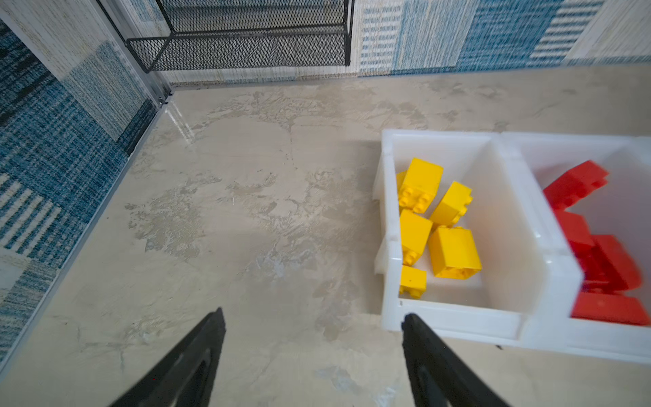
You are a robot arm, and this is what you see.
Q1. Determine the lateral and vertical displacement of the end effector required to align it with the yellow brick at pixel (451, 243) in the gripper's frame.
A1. You'd move 0.131 m right and 0.049 m down.

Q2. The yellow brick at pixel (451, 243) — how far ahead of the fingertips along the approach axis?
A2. Approximately 0.118 m.

